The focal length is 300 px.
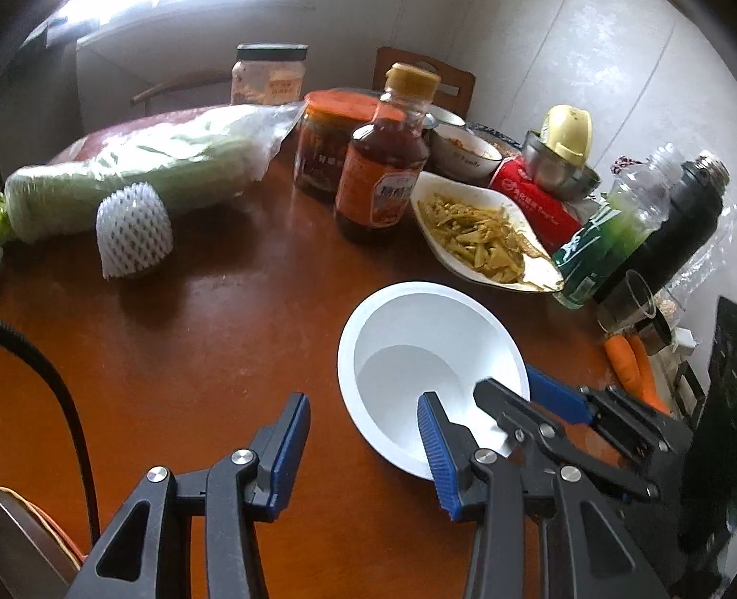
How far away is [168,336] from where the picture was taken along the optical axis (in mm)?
162

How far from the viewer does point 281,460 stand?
75mm

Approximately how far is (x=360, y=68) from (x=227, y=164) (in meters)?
1.134

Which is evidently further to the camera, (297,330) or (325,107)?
(325,107)

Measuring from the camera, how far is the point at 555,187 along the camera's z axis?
0.977ft

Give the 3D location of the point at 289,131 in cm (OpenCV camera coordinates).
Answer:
(-6.5, -14.1, 21.3)

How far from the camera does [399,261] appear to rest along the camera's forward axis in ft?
0.840

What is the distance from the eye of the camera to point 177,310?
0.174 m

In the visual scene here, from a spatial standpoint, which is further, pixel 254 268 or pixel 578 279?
pixel 578 279

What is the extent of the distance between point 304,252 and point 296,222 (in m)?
0.040

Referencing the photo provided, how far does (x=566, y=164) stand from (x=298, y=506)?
407 millimetres

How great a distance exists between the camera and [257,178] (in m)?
0.221

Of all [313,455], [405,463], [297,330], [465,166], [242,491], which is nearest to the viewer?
[242,491]

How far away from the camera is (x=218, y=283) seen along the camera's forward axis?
196mm

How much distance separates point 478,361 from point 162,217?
226mm

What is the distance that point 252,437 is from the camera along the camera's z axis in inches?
5.62

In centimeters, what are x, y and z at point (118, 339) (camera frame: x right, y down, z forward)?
(-17.1, 2.3, 14.8)

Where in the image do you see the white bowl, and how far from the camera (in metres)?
(417,352), 0.170 metres
